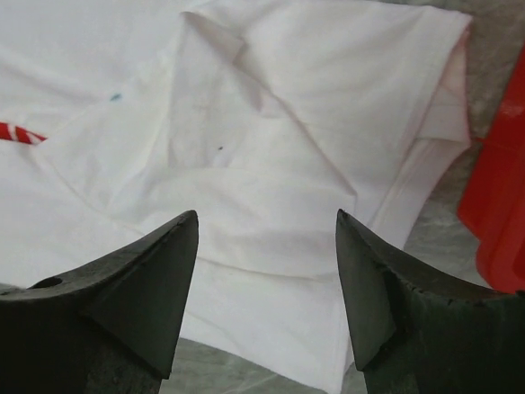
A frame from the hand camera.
- Tell me how far the end effector's fingertips are from the white cloth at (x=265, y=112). I need it in centimetres. Round it.
- About 11 cm.
